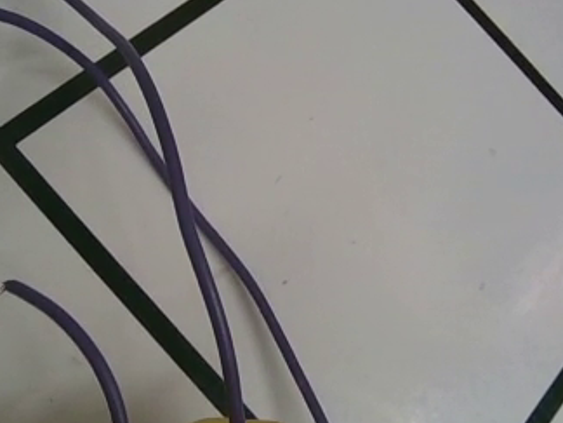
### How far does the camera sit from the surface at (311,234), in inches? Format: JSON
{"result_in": 4.9}

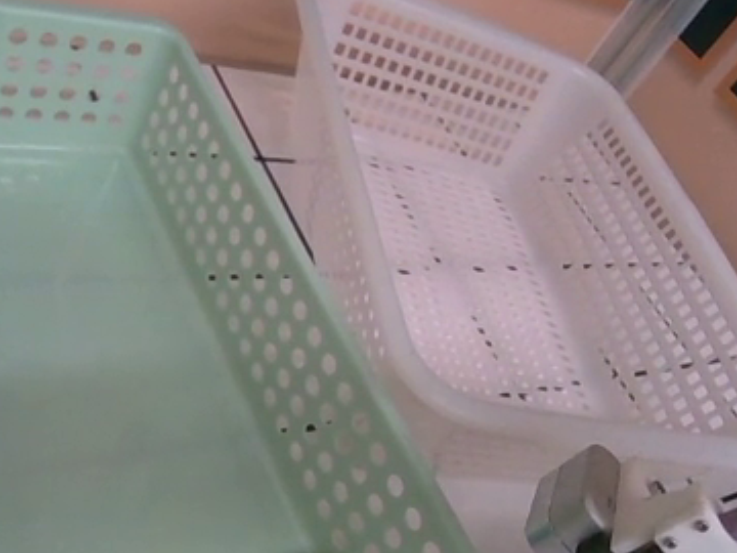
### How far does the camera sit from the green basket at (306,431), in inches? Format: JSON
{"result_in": 13.9}

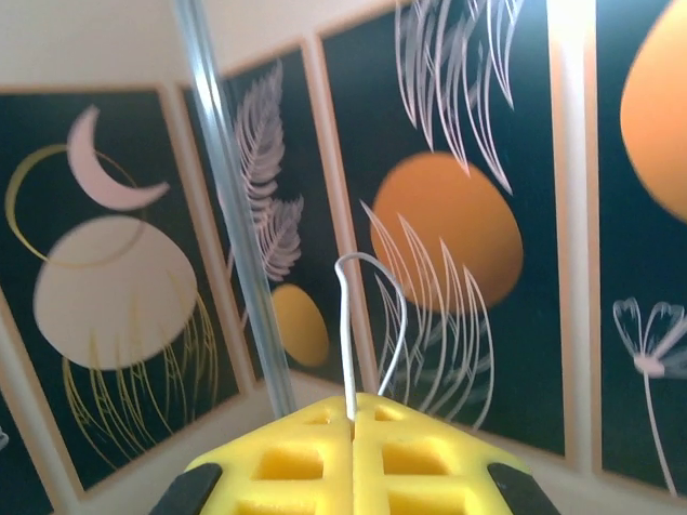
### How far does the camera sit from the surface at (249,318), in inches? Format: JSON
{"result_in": 35.5}

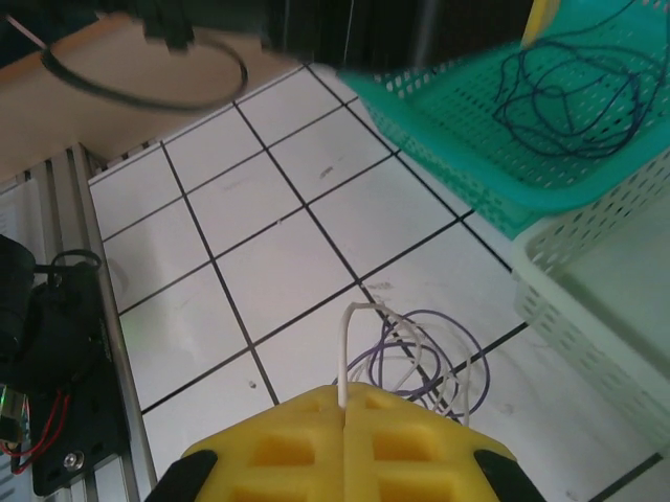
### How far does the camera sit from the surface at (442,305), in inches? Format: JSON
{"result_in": 12.2}

